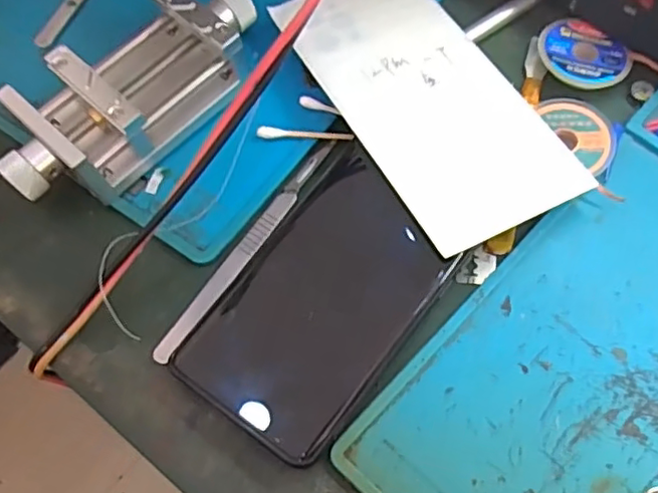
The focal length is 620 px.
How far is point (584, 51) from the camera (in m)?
0.30
